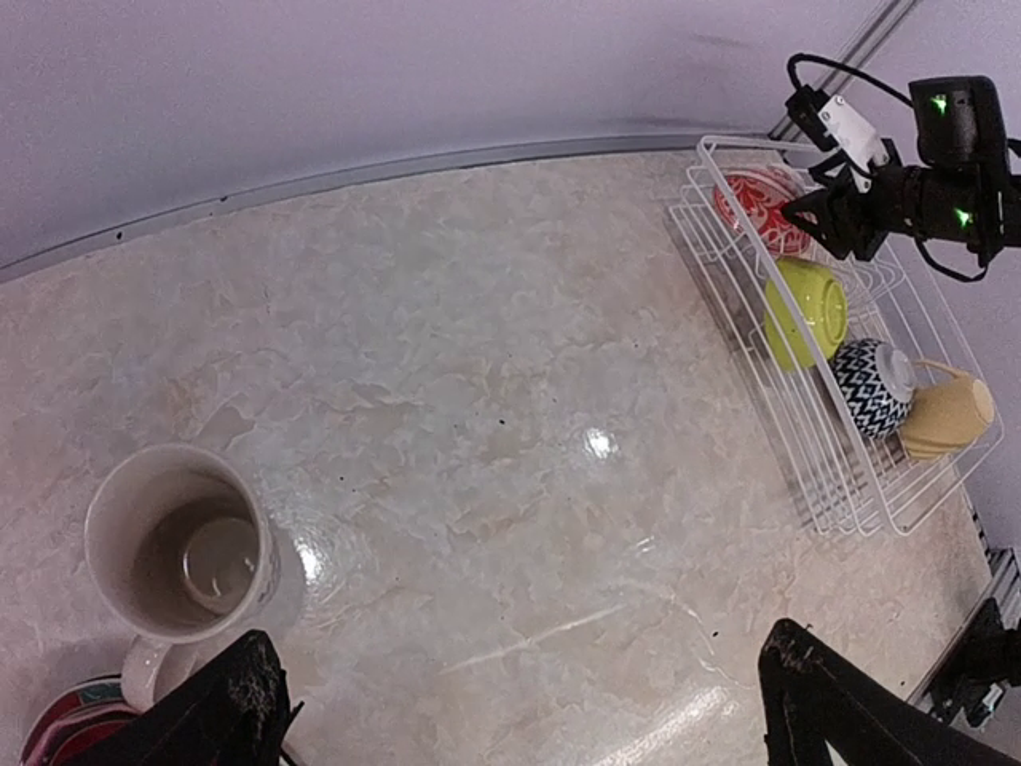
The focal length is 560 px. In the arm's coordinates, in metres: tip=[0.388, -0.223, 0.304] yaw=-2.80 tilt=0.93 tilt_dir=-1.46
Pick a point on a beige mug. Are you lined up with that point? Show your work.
Beige mug: pixel (184, 551)
Where the gripper would land if lowered straight down: (390, 637)
Error right in the image ≈ -0.144 m
Error up in the image ≈ 0.045 m
Image right, in the arm's axes = (cos(yaw), sin(yaw)) = (cos(-2.80), sin(-2.80)) = (-0.942, -0.335)
Image up, in the arm's axes = (-sin(yaw), cos(yaw)) = (0.335, -0.942)
Move = error right × image right + error up × image up = -0.144 × (-0.942, -0.335) + 0.045 × (0.335, -0.942) = (0.151, 0.006) m
Goal = tip + move = (0.388, -0.223) + (0.151, 0.006) = (0.539, -0.217) m
Length of the move = √(0.151² + 0.006²) = 0.151 m
Lined up (within 0.02 m)? 0.151 ≥ 0.02, so no
